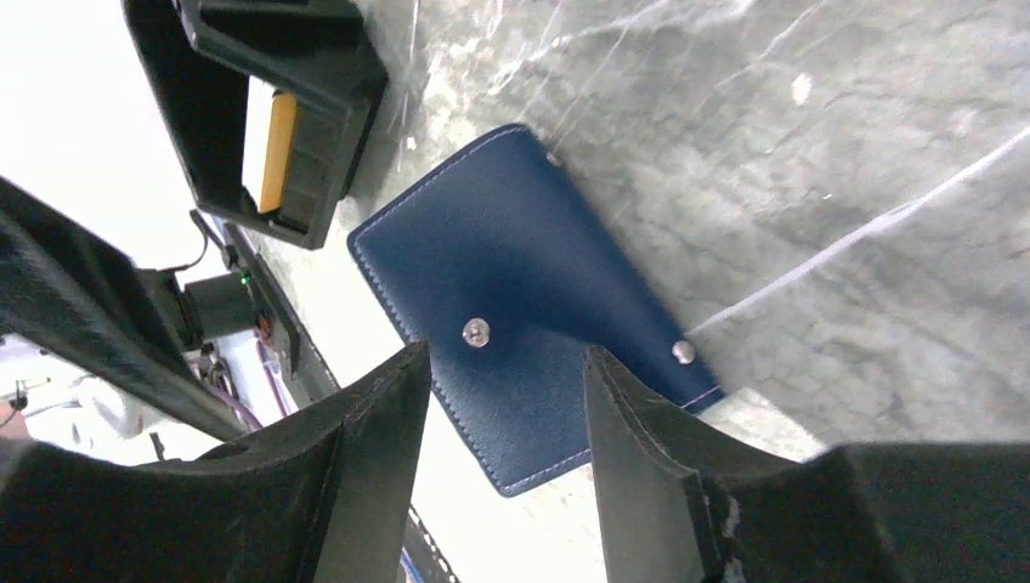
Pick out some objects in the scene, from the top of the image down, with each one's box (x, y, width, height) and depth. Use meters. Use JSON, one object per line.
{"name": "black open box", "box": [123, 0, 264, 249], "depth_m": 0.315}
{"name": "dark blue leather pouch", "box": [349, 125, 374, 372], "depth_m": 0.166}

